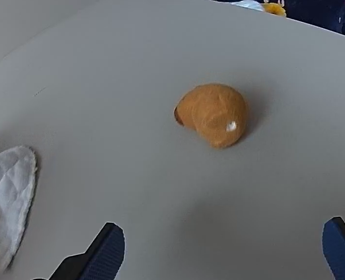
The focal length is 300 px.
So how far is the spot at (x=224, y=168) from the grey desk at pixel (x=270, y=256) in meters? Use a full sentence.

The Euclidean distance from the spot at (x=224, y=168) to the grey desk at pixel (x=270, y=256) measures 0.059 m.

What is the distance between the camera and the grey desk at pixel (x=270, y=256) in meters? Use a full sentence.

Measured from the camera, the grey desk at pixel (x=270, y=256) is 0.131 m away.

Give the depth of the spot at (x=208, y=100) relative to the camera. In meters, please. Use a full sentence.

Looking through the camera, the spot at (x=208, y=100) is about 0.174 m away.

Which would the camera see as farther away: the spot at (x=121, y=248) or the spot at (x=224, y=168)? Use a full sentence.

Of the pair the spot at (x=121, y=248) and the spot at (x=224, y=168), the one farther out is the spot at (x=224, y=168).

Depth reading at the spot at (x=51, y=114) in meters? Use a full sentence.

As far as I can tell, the spot at (x=51, y=114) is 0.246 m from the camera.

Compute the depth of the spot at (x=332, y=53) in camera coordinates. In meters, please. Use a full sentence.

The spot at (x=332, y=53) sits 0.229 m from the camera.

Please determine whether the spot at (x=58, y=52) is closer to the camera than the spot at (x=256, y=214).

No

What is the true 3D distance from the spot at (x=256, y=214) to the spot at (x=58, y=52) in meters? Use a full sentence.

The spot at (x=256, y=214) and the spot at (x=58, y=52) are 0.297 m apart.

